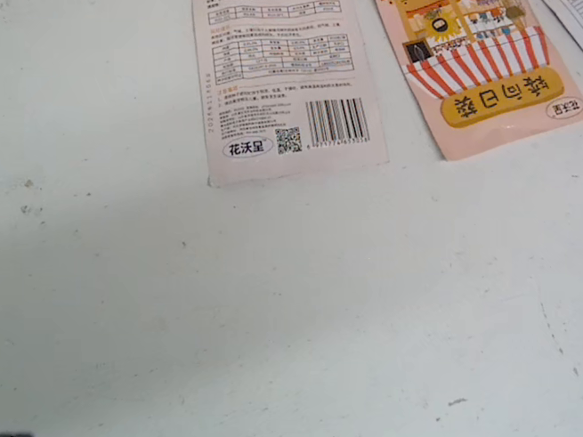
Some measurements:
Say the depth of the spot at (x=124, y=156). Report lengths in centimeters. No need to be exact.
About 37 centimeters from the camera.
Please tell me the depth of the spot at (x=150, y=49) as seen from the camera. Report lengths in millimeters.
It's about 389 millimeters away.
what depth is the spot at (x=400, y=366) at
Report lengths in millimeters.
Depth: 339 millimeters.
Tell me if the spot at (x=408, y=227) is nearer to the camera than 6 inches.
No.
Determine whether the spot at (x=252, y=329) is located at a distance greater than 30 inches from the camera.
No.
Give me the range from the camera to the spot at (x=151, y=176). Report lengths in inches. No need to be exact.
Its depth is about 14 inches.
